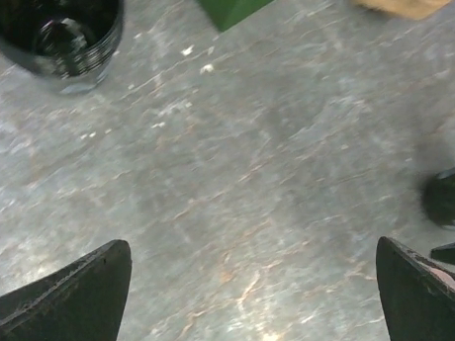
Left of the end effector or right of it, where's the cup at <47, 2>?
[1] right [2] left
[2]

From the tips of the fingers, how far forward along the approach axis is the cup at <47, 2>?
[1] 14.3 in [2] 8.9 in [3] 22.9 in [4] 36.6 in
[2]

